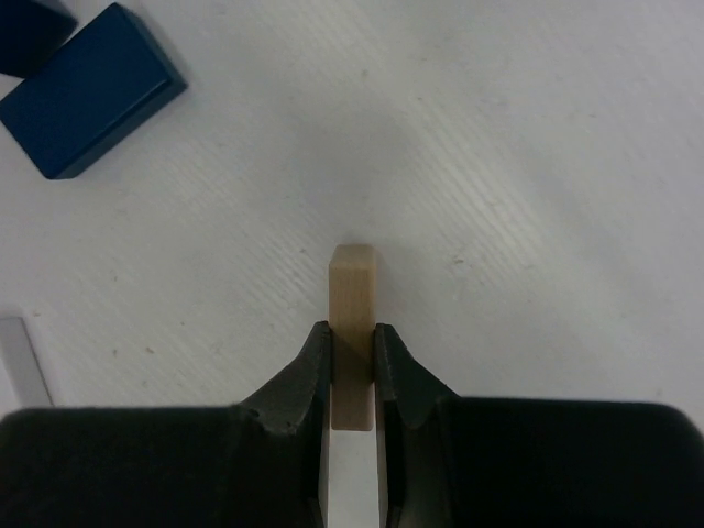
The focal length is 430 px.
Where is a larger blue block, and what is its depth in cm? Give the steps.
Location: (90, 91)
Opposite edges: (22, 147), (156, 40)
Size in pixels = sqrt((156 - 22)^2 + (147 - 40)^2) = 171 px
Real size: about 6.0 cm
Depth = focal length * real size / size in pixels = 430 * 6.0 / 171 = 15.1 cm
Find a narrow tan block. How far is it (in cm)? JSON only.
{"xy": [353, 284], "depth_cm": 13.3}
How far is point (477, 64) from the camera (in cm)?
14.3
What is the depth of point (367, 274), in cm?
13.2
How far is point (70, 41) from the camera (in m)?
0.141
